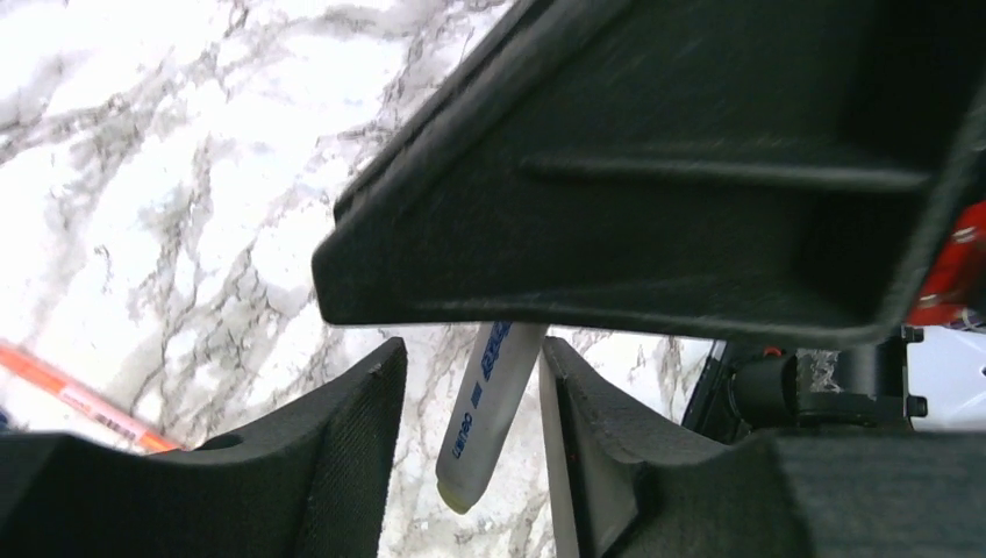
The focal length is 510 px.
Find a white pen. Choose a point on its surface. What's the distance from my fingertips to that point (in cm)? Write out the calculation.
Where the fingertips would meet: at (473, 348), depth ≈ 14.9 cm
White pen: at (488, 407), depth ≈ 10.2 cm
Forward = object depth − fingertip depth = 10.2 − 14.9 = -4.7 cm
Right of the fingertips ≈ 0.5 cm
Down from the fingertips ≈ 0.6 cm
Distance = √(forward² + right² + down²) = √((-4.7)² + 0.5² + 0.6²) = 4.8 cm
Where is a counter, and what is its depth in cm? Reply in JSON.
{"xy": [174, 174], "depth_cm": 33.0}
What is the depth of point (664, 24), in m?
0.060
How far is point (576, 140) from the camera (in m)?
0.066
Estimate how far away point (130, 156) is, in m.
0.323
